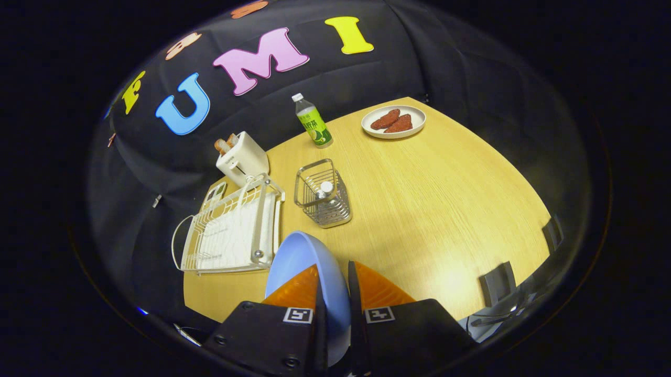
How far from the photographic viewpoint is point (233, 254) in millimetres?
367

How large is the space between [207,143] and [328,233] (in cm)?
77.6

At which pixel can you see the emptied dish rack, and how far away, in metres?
(230, 233), 0.421 metres

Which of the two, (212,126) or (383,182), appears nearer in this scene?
(383,182)

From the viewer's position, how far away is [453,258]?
20.2 centimetres

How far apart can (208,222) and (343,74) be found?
2.887 ft

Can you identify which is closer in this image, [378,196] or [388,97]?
[378,196]

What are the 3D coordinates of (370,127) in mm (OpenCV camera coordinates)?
(92, -242, 487)

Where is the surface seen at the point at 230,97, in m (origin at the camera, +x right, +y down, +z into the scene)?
(-0.461, -0.476, 0.490)

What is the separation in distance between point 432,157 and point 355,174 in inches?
7.31

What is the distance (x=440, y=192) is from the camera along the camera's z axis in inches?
11.02

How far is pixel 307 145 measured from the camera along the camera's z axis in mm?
577

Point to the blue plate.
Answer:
[301, 256]

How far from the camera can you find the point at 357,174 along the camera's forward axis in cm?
39.5

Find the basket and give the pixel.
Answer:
[322,193]

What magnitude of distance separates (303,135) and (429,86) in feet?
2.455

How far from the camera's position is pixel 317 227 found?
345 millimetres

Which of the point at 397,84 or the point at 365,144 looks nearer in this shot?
the point at 365,144

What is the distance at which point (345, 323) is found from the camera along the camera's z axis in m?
0.072

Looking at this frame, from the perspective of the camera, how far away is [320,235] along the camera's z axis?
1.085 ft
